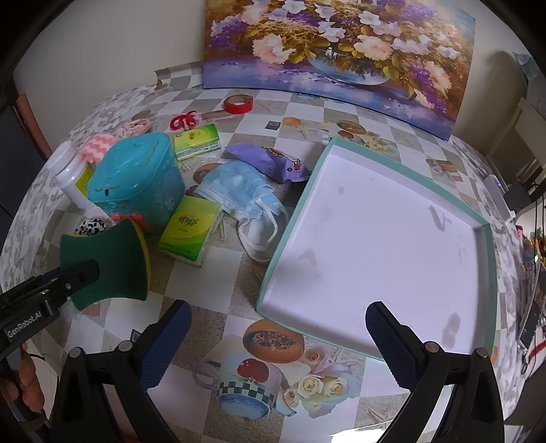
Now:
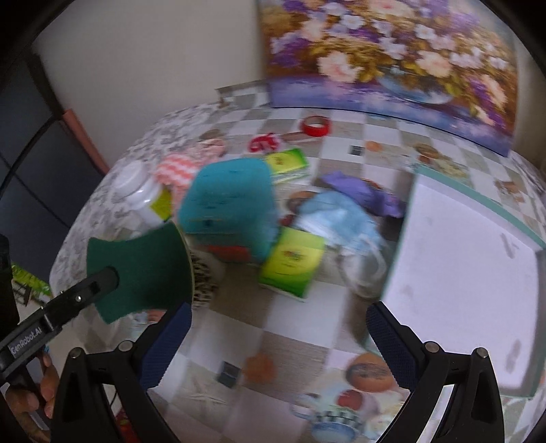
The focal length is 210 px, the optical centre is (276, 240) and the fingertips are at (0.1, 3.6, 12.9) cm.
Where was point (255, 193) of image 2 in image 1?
[148, 162]
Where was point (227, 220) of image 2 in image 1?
[121, 189]
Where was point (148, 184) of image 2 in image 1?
[74, 162]
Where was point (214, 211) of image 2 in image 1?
[112, 181]
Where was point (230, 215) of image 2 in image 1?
[123, 184]
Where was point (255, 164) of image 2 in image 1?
[157, 137]
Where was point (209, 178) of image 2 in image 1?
[116, 152]
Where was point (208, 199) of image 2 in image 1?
[111, 170]
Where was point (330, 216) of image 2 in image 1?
[227, 183]
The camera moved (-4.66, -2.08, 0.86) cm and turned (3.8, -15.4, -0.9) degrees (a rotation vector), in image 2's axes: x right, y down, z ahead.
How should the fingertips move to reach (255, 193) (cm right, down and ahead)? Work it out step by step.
Match in image 1: (148, 162)
Lens distortion: too large to triangulate
Estimated depth ≈ 15.9 cm
Right of the camera = (x - centre x) × depth / focal length = (255 - 276) × 15.9 / 210 = -1.6 cm
Down from the camera = (y - centre y) × depth / focal length = (193 - 240) × 15.9 / 210 = -3.6 cm
From the fingertips = (right, down, depth) - fingertips = (-1.6, -3.6, 15.9) - (0.1, 3.6, 12.9) = (-1.7, -7.2, 3.0) cm
Between the fingers? no
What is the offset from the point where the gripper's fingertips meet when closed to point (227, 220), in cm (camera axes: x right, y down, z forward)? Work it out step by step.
Match in image 1: (121, 189)
Lens distortion: too large to triangulate
Estimated depth ≈ 15.2 cm
Right of the camera = (x - centre x) × depth / focal length = (227 - 276) × 15.2 / 210 = -3.5 cm
Down from the camera = (y - centre y) × depth / focal length = (220 - 240) × 15.2 / 210 = -1.4 cm
From the fingertips = (right, down, depth) - fingertips = (-3.5, -1.4, 15.2) - (0.1, 3.6, 12.9) = (-3.6, -5.0, 2.3) cm
Between the fingers? no
